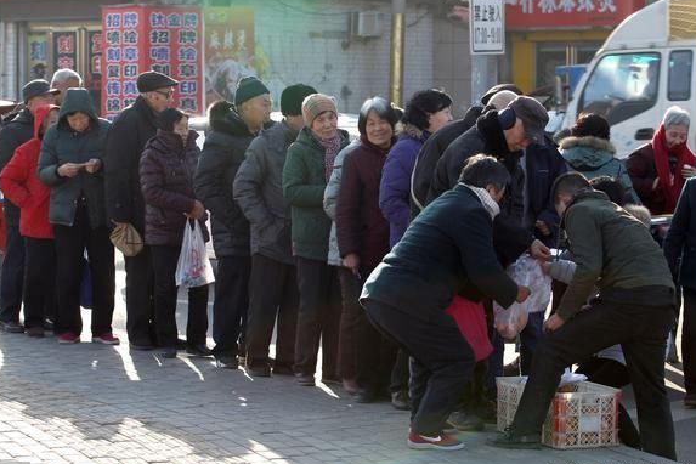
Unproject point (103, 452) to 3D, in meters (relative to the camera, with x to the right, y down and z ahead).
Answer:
(-1.19, 1.07, 7.34)

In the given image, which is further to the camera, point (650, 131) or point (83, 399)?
point (650, 131)

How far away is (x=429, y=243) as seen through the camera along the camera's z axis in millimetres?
7287

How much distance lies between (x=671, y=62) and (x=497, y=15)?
215 cm

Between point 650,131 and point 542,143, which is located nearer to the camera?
point 542,143

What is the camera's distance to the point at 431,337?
7.35 metres

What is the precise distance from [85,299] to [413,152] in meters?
3.83

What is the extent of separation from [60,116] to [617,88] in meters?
8.42

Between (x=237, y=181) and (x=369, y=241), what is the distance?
1185mm

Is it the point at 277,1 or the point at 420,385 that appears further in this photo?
the point at 277,1

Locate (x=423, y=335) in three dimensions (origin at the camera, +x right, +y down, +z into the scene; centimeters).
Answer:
(37, 51, 736)

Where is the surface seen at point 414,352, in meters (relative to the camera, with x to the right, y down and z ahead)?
(0.33, 0.60, 7.44)

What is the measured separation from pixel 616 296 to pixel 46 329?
566 centimetres

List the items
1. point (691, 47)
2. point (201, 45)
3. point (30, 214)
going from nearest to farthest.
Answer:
point (30, 214) → point (691, 47) → point (201, 45)

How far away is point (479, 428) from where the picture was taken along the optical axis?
8026 mm

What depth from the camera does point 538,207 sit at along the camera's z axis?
8630 mm

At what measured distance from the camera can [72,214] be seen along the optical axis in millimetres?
10898

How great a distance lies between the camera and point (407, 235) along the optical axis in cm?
742

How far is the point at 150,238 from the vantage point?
1050 centimetres

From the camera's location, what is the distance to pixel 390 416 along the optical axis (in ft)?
28.0

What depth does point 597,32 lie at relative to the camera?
2716 centimetres

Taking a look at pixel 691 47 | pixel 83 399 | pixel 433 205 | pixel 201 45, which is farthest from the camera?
pixel 201 45

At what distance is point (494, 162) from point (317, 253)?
2301 millimetres
